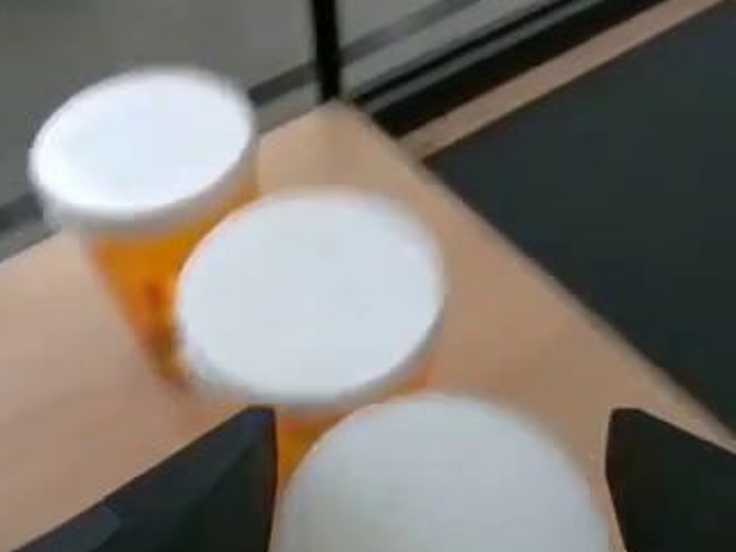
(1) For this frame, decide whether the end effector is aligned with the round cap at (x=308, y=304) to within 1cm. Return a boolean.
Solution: false
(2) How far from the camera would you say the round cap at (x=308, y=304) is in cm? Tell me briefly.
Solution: Looks like 12.0cm.
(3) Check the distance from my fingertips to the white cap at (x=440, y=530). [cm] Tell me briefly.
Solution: 2.1cm, roughly.
